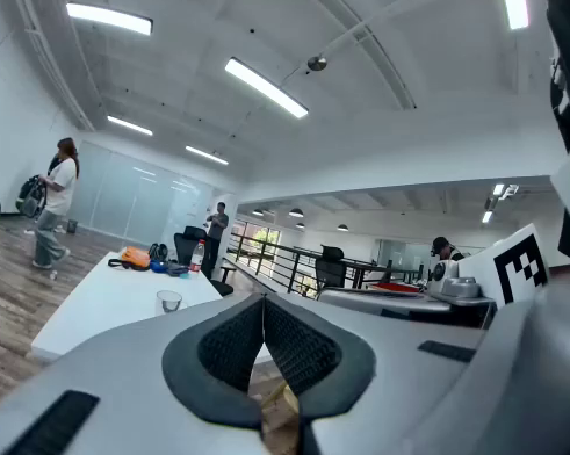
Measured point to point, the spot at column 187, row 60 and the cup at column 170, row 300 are 3.86 m apart.
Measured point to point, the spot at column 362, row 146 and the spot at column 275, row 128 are 2.24 m apart.
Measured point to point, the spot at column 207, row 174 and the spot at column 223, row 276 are 4.38 m apart.
